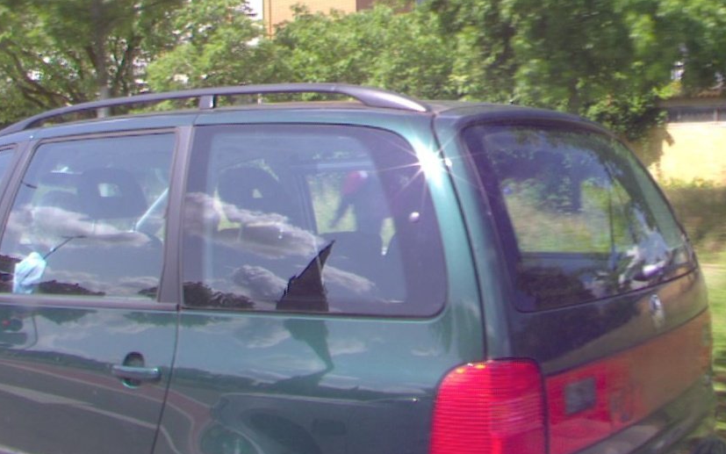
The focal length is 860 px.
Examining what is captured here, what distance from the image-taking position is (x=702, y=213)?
2797 mm

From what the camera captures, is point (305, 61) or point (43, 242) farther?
point (305, 61)

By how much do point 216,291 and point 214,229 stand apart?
1428 mm

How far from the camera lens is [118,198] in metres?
3.43

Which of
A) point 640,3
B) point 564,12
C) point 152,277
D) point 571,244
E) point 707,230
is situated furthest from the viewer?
point 564,12

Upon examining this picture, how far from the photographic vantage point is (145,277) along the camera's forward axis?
3259mm

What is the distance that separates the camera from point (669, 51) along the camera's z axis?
9718 mm

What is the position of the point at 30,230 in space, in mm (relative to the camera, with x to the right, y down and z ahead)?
(-1078, 6, 2976)

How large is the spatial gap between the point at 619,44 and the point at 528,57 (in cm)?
115

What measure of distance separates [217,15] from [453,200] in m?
16.9

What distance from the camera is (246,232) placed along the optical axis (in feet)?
7.50

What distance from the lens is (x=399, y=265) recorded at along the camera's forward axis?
2899mm

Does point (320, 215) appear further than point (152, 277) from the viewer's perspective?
No

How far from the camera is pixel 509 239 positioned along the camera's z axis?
1.91 meters

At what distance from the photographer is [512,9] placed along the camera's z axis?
1084 cm

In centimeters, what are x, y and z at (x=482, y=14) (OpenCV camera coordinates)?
(168, -287, 1185)

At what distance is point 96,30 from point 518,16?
6042mm

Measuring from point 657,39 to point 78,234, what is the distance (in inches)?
303

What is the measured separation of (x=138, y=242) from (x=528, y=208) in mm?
1699

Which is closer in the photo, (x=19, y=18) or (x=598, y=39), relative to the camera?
(x=19, y=18)

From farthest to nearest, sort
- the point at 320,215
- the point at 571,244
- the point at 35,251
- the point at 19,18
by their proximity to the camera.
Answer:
the point at 19,18
the point at 35,251
the point at 320,215
the point at 571,244

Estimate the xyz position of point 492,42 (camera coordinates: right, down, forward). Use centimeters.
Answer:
(192, -261, 1242)

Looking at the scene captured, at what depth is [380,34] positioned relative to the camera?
1954 cm
